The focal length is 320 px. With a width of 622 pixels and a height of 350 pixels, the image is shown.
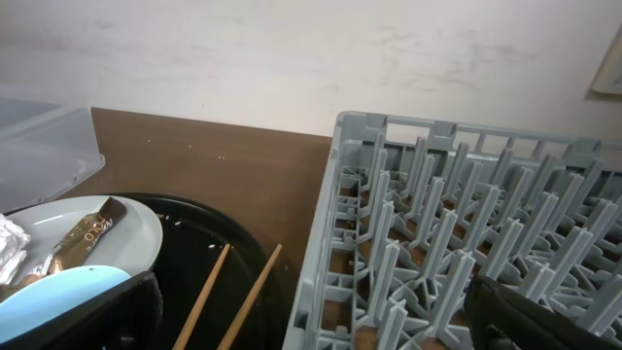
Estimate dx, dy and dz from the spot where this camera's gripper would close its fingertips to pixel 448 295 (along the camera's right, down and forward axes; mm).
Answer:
(108, 58, 146)

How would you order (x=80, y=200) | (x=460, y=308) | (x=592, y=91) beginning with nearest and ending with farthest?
1. (x=460, y=308)
2. (x=80, y=200)
3. (x=592, y=91)

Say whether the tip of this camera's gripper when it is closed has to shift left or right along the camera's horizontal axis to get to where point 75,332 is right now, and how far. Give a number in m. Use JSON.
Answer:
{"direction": "left", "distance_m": 0.047}

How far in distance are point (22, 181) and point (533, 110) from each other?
0.751 metres

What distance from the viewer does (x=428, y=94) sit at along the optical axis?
56.2 centimetres

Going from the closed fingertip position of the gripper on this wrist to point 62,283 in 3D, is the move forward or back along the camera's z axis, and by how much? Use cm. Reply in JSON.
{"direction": "forward", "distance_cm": 9.8}

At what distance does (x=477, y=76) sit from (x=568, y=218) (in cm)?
26.5

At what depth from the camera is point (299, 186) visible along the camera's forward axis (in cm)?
46.8

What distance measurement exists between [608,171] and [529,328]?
529 millimetres

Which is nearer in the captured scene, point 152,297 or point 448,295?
point 152,297

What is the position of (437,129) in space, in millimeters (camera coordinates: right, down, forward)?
(187, -64, 453)

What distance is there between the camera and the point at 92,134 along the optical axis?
0.443 metres

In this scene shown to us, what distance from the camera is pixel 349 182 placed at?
0.460 meters

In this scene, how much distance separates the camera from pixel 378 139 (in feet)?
1.386

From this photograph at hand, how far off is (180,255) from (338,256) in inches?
6.51

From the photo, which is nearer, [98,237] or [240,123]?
[98,237]

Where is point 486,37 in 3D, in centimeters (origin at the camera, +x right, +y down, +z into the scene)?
(28.7, -22.1, 50.3)

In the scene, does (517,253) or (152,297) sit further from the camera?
(517,253)

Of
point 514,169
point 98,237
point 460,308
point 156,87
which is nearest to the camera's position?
point 460,308

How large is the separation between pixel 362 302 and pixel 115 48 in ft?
2.171

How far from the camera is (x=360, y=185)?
1.449ft

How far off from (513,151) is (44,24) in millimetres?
876

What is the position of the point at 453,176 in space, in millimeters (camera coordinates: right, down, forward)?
(210, 3, 456)

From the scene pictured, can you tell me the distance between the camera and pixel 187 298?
28.1 cm

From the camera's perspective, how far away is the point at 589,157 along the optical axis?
0.433 meters

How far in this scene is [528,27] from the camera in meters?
0.486

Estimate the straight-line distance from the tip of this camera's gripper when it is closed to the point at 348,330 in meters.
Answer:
0.188
